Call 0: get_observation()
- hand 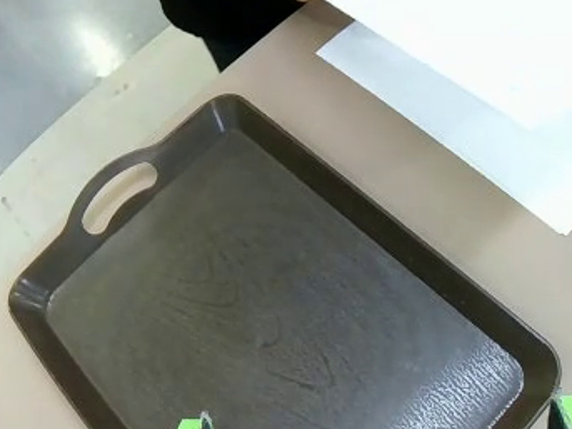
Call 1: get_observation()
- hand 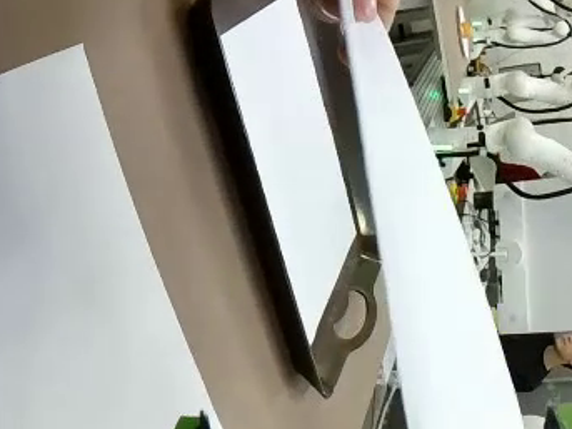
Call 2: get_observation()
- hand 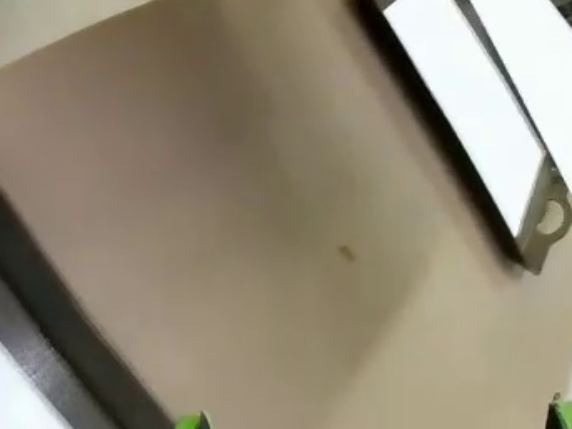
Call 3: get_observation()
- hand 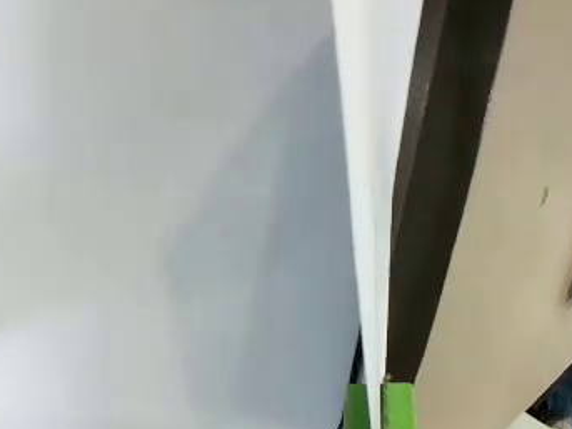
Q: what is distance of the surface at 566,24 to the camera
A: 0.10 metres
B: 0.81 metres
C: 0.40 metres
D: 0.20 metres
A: C
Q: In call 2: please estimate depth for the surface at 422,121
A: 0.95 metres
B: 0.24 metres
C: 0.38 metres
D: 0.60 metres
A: D
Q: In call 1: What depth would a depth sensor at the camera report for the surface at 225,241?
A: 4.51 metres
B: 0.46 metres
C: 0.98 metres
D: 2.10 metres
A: B
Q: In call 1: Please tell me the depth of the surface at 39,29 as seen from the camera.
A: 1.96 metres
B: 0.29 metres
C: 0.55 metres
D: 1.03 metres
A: B
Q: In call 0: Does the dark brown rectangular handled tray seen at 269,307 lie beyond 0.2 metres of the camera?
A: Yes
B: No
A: A
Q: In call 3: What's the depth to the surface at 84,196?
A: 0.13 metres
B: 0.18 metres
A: B
